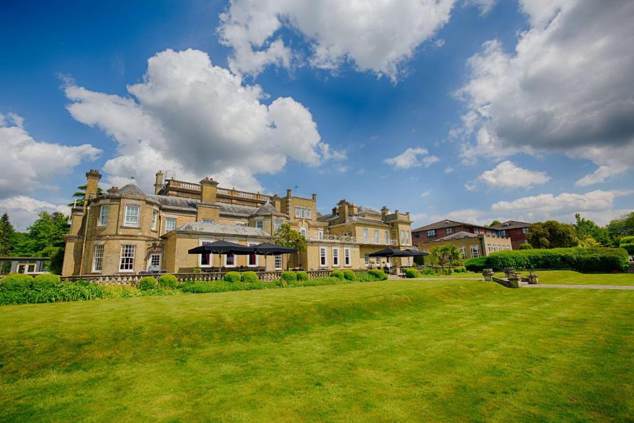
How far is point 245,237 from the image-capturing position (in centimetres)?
3017

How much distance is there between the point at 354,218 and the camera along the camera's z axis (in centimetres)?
4603

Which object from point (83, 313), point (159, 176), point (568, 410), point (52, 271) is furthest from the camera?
point (159, 176)

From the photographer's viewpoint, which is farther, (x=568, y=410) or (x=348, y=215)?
(x=348, y=215)

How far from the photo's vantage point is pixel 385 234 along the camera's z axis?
159 ft

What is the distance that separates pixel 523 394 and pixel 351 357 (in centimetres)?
361

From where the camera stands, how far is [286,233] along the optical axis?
29.5m

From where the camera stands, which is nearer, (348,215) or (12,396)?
(12,396)

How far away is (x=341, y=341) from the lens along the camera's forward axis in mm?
8820

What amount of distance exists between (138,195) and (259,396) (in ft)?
91.2

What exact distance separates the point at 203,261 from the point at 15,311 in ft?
54.4

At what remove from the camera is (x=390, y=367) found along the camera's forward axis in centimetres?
679

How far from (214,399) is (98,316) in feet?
23.1

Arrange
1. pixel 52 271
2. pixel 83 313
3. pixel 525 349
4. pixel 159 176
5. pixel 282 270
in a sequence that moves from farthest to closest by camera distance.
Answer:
pixel 159 176 → pixel 52 271 → pixel 282 270 → pixel 83 313 → pixel 525 349

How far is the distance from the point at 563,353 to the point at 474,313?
4971 mm

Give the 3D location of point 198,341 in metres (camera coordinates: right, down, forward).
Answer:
(-3.51, 3.85, 8.70)

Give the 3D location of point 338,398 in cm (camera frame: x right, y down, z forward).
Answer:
(40, 344, 540)

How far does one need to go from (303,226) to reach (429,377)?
34.0 metres

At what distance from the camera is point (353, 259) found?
4009cm

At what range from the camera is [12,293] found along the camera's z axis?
44.6ft

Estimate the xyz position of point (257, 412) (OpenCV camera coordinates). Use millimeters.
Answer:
(-1003, 3403, 4984)

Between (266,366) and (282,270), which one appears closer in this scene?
(266,366)

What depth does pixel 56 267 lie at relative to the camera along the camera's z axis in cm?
3397
